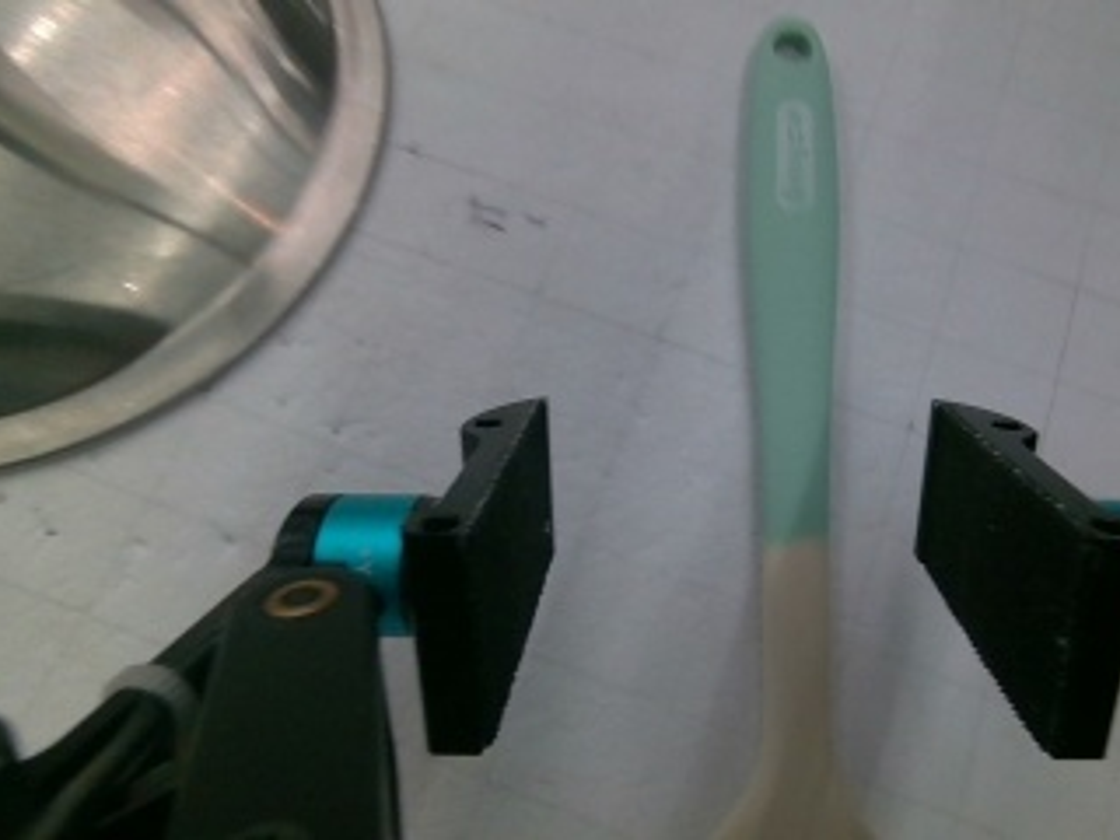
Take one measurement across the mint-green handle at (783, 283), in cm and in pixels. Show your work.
Physical size ≈ 1.7 cm
Edge pixels: (747, 283), (834, 283)
Apparent size = 834 - 747 = 87 px
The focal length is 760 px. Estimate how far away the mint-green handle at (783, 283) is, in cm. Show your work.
Depth = focal length * physical size / apparent size = 760 * 1.7 / 87 = 14.9 cm
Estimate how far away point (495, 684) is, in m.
0.076
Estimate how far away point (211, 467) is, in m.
0.130
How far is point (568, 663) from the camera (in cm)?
12.4
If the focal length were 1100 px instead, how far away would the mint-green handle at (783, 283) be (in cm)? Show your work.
Depth = focal length * physical size / apparent size = 1100 * 1.7 / 87 = 21.5 cm
